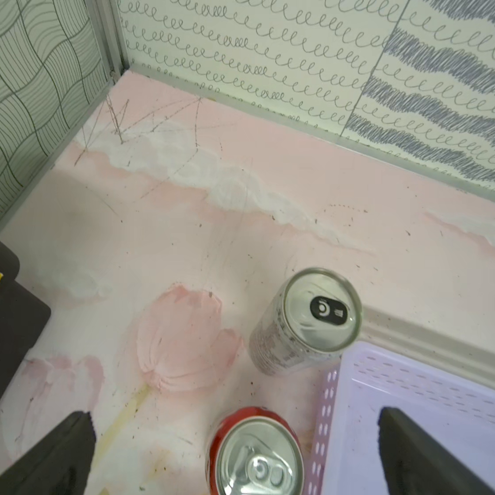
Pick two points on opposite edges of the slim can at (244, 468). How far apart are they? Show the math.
Actual span ~ 6.0 cm
Opposite edges: (205, 468), (303, 468)
Apparent span = 303 - 205 = 98 px
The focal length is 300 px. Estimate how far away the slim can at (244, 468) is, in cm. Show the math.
Depth = focal length * actual span / apparent span = 300 * 6.0 / 98 = 18.4 cm
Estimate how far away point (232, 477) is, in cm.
17.9
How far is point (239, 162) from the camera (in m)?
0.425
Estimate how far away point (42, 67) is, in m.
0.394
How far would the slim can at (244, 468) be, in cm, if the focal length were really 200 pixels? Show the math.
Depth = focal length * actual span / apparent span = 200 * 6.0 / 98 = 12.2 cm
